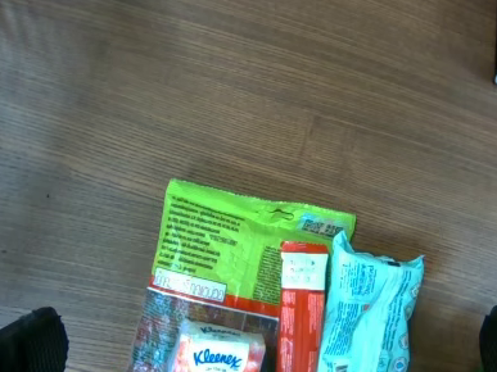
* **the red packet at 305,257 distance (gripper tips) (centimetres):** 20
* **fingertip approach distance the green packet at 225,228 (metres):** 0.17
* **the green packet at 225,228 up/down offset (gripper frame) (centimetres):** 8 down
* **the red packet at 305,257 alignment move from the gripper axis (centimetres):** 2 to the right; 10 down
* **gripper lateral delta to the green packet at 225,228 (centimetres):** 3 to the left
